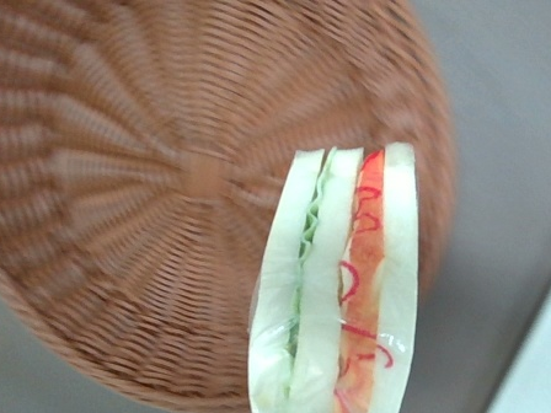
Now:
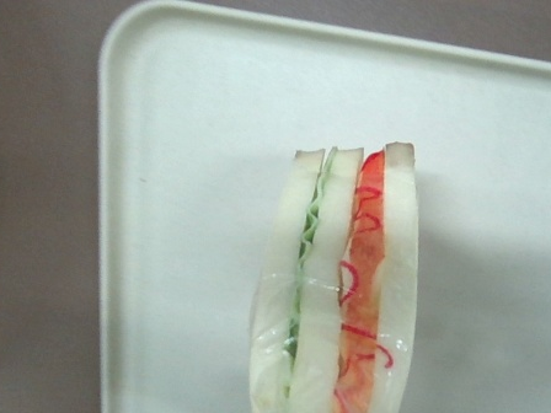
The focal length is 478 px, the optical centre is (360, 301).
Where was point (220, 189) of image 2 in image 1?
out of view
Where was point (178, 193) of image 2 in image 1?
out of view
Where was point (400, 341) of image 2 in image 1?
moved
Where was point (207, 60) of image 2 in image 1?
out of view
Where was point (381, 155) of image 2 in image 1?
moved
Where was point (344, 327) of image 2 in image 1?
moved
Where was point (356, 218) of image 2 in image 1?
moved
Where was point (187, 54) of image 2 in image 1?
out of view
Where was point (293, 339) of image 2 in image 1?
moved
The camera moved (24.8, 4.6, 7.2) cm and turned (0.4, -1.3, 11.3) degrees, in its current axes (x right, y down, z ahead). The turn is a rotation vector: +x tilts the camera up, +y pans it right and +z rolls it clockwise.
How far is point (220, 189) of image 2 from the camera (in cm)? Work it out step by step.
Match in image 1: out of view, so can't triangulate
Depth by eye: about 23.8 cm
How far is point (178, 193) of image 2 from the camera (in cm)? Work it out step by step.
Match in image 1: out of view, so can't triangulate
Depth by eye: about 24.0 cm
